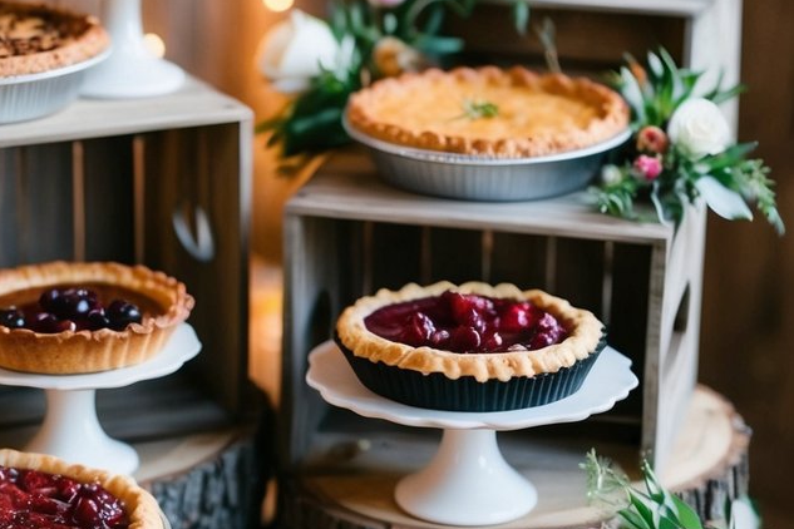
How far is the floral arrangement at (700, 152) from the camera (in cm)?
260.0
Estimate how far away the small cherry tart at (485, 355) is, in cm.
238.5
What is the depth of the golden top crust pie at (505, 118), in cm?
267.4
